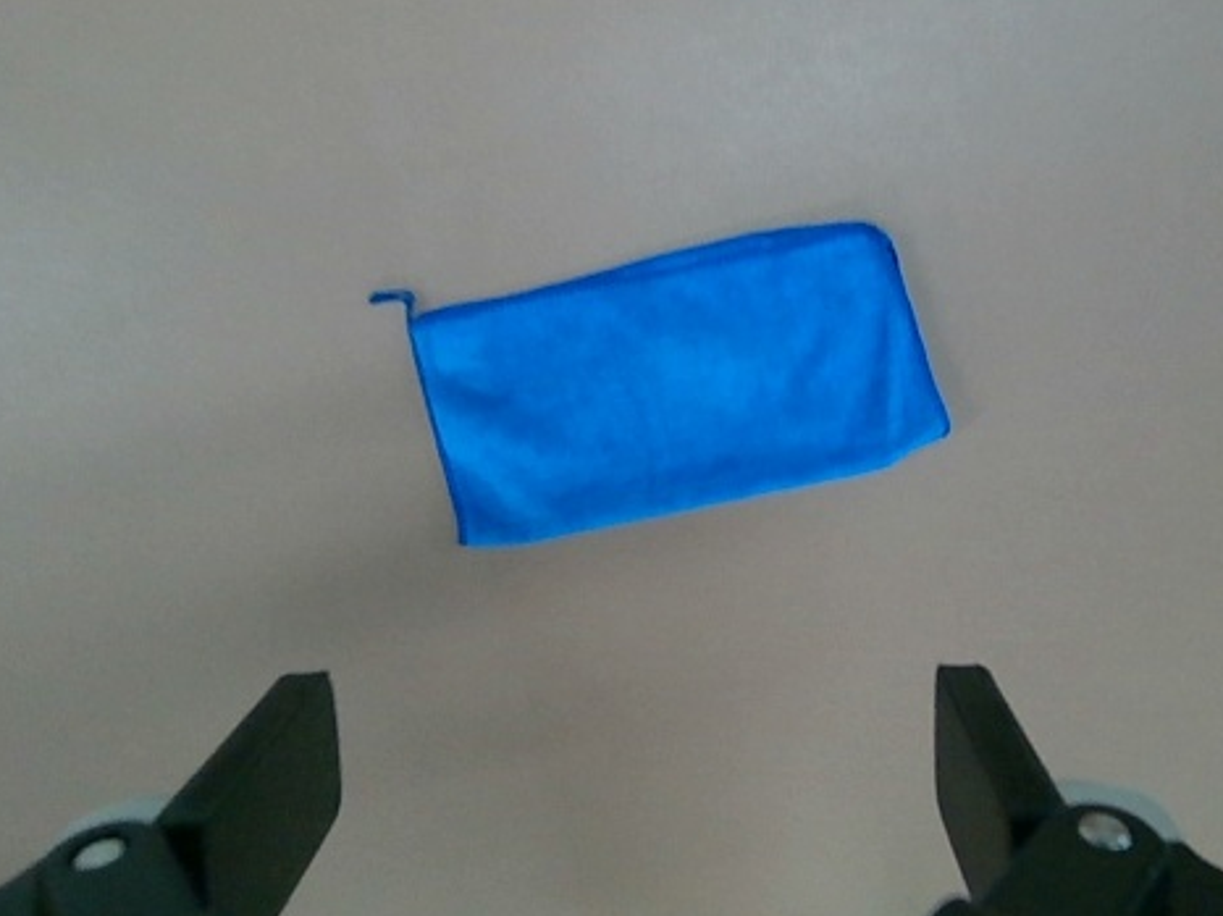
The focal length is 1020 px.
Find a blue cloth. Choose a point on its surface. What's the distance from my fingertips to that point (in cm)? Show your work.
Where the fingertips would meet: at (637, 686), depth: about 16.4 cm
Blue cloth: at (741, 366), depth: about 59.9 cm
Forward = object depth - fingertip depth = 59.9 - 16.4 = 43.5 cm
Right of the fingertips: about 3.3 cm
Down from the fingertips: about -3.1 cm
Distance = sqrt(forward^2 + right^2 + down^2) = sqrt(43.5^2 + 3.3^2 + (-3.1)^2) = 43.7 cm
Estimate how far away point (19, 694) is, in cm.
62.0
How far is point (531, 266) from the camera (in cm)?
59.4
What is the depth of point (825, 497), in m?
0.613
